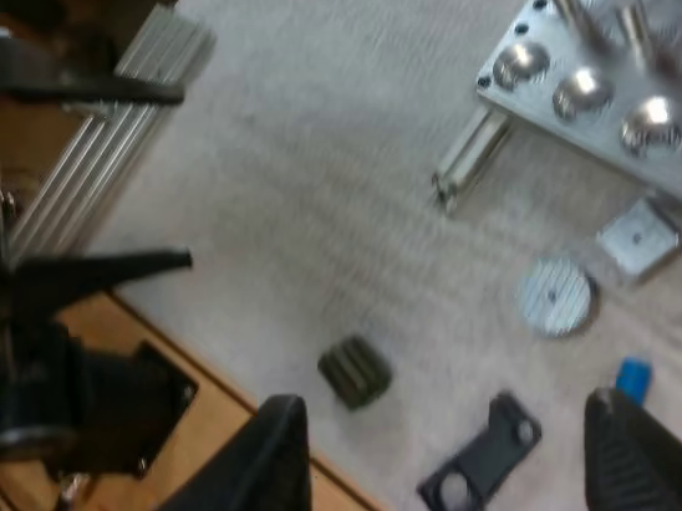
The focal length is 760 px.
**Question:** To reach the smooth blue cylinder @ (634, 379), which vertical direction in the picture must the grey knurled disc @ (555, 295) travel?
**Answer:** down

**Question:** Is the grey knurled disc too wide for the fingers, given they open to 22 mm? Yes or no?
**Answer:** yes

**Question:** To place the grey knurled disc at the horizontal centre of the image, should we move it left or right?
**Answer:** left

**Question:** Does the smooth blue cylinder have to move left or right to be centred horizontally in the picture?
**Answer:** left

